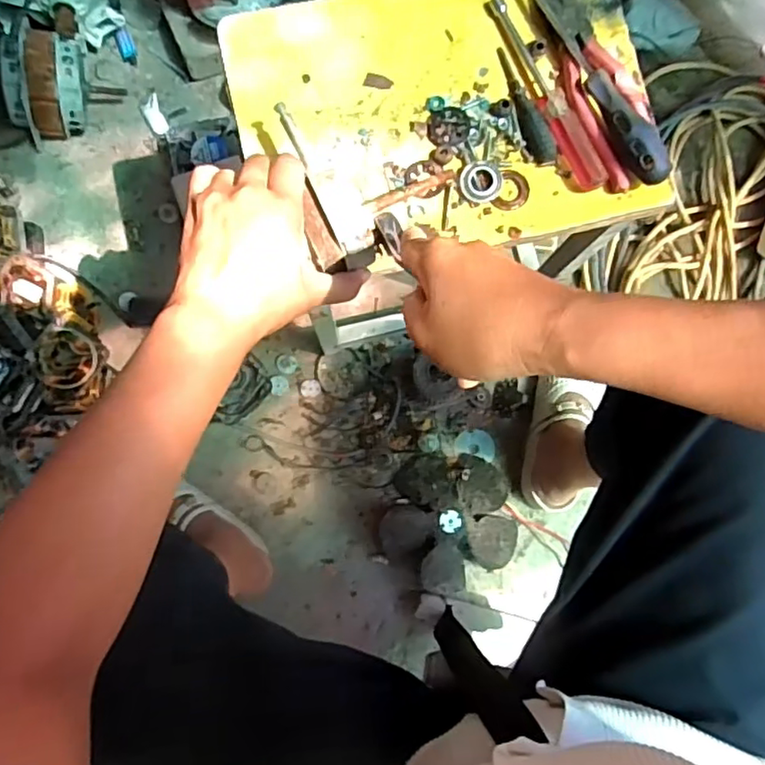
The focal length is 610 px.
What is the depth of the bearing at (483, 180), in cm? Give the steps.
Edge pixels: (457, 181), (503, 181)
Actual span across the view ≈ 3.7 cm
Span in pixels = 503 - 457 = 46 px
Distance = focal length · actual span / span in pixels = 610 · 3.7 / 46 = 49.1 cm
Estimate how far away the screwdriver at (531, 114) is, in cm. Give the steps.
Edge pixels: (499, 48), (547, 165)
Actual span across the view ≈ 10.2 cm
Span in pixels = √((547 - 499)² + (165 - 48)²) = 126 px
Distance = focal length · actual span / span in pixels = 610 · 10.2 / 126 = 49.4 cm
